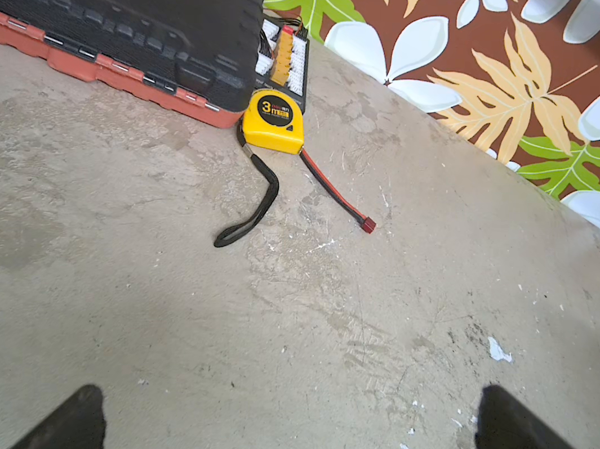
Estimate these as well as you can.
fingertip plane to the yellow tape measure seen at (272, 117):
27.7cm
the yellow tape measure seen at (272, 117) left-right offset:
left 1.2cm
